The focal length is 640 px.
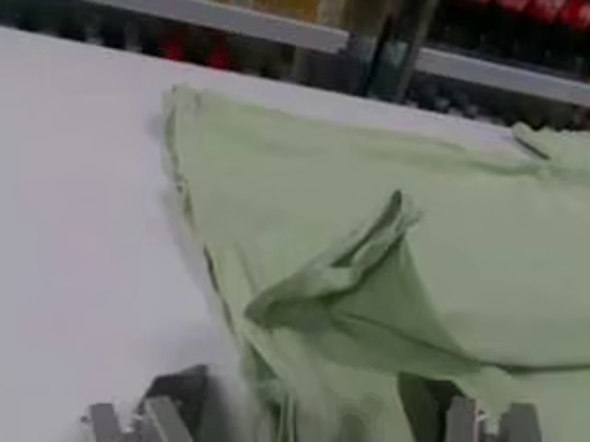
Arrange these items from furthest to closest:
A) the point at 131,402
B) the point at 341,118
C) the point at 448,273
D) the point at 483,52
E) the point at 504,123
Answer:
the point at 504,123 > the point at 483,52 > the point at 341,118 > the point at 448,273 > the point at 131,402

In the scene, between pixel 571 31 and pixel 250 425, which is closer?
pixel 250 425

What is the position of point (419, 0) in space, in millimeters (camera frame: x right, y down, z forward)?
(185, -326, 960)

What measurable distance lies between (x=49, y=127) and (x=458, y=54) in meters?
0.918

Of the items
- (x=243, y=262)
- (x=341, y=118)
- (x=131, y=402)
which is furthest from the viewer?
(x=341, y=118)

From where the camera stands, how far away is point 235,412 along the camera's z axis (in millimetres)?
247

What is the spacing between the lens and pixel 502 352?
29.1 cm

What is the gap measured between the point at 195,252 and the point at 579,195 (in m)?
0.337

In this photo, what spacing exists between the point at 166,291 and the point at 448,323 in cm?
13.1

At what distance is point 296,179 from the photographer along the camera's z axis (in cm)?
38.5

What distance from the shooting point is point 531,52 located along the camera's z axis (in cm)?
119.8

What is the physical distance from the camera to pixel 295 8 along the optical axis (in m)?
1.043

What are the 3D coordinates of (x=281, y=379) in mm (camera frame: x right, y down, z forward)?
(-6, 63, 252)

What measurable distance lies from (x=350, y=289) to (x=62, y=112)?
220 millimetres

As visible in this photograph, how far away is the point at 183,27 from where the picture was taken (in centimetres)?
112.9

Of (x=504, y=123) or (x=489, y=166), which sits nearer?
(x=489, y=166)

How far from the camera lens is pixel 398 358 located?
10.75 inches

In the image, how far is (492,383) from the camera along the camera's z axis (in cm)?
28.4

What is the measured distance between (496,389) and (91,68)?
34.2 centimetres

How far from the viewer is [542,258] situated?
1.295 ft

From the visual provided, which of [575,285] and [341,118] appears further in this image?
[341,118]

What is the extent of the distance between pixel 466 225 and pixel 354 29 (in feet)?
2.362

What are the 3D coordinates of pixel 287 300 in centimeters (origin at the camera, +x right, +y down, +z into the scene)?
(-0.3, 3.4, 26.8)
